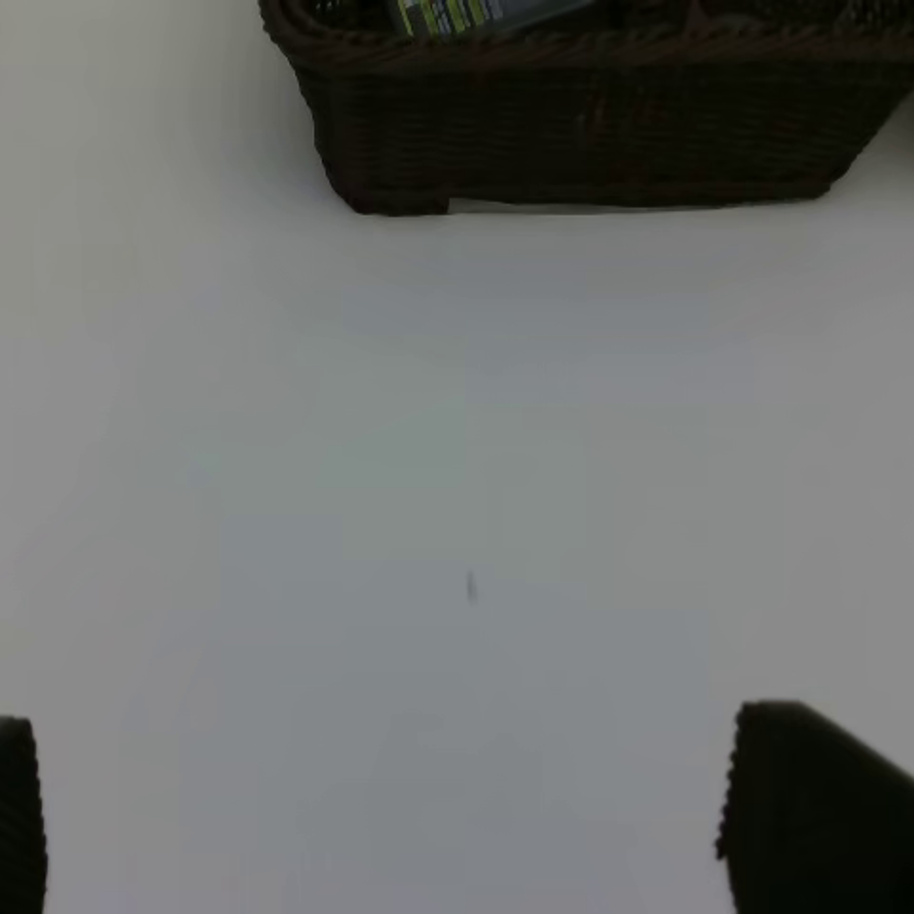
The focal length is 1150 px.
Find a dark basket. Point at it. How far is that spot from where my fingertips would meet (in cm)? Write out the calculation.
Where the fingertips would meet: pixel (384, 746), depth ~ 12.4 cm
Dark basket: pixel (591, 124), depth ~ 48.8 cm
Ahead = object depth - fingertip depth = 48.8 - 12.4 = 36.4 cm
Right of the fingertips ~ 9.7 cm
Down from the fingertips ~ -17.3 cm
Total distance = sqrt(ahead**2 + right**2 + down**2) = sqrt(36.4**2 + 9.7**2 + (-17.3)**2) = 41.5 cm
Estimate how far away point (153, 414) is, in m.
0.463
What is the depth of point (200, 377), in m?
0.475
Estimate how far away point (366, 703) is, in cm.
39.3
